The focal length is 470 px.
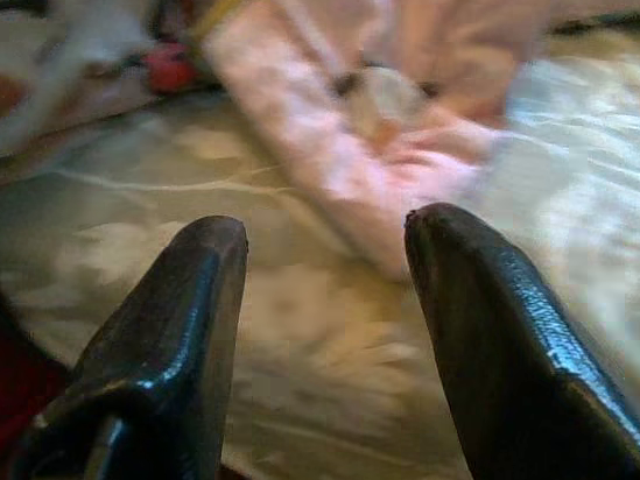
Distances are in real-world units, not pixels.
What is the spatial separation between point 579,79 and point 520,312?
0.280 meters

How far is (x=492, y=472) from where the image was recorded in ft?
0.227

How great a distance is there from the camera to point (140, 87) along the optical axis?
0.267 metres

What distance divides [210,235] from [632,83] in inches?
11.89

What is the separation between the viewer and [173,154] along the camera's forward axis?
26.0cm

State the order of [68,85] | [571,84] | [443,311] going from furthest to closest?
[571,84] → [68,85] → [443,311]

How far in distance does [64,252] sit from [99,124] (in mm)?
75

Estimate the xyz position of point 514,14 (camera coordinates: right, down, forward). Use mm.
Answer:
(100, -116, 238)

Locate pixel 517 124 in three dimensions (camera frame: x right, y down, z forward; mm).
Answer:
(108, -64, 254)

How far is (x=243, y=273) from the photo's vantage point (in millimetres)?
99

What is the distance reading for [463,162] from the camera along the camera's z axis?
22.5cm

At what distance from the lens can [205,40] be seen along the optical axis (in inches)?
9.98

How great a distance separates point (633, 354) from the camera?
17.9 cm

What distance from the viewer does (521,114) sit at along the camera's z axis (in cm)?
25.9

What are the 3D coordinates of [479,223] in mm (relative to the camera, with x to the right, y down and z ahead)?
(30, -3, 87)

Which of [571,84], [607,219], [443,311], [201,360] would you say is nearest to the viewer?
[201,360]

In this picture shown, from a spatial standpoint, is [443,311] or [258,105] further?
[258,105]

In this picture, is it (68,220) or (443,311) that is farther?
(68,220)

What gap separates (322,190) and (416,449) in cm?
12.9

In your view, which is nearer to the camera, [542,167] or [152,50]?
[542,167]

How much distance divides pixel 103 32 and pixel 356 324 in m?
0.195

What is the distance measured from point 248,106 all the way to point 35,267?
159 mm

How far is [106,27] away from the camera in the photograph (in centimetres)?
24.1
